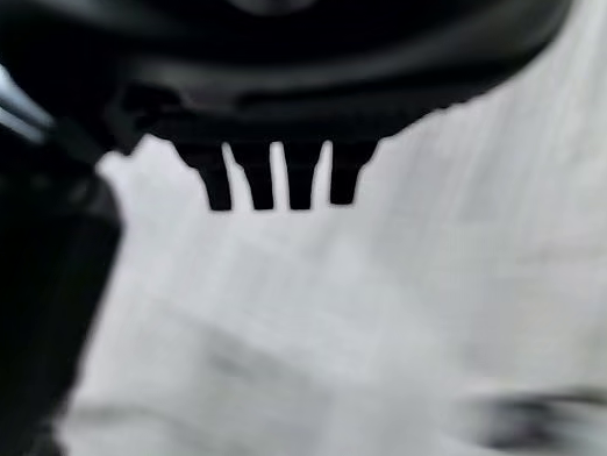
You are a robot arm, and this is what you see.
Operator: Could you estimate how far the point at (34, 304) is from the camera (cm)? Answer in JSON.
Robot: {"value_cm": 5.1}
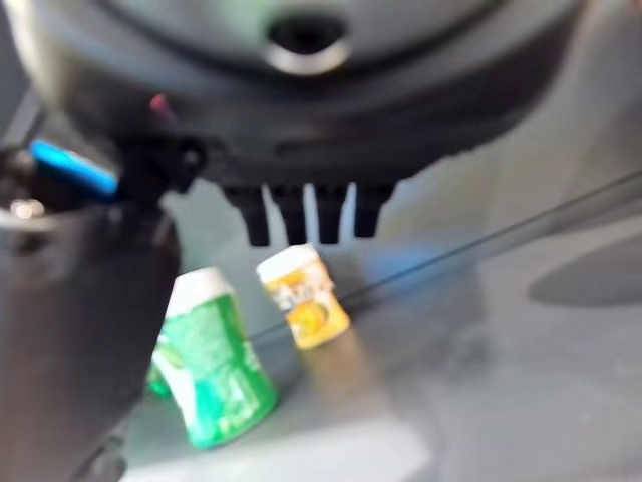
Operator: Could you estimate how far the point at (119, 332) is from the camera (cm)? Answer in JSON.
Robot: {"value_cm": 5.1}
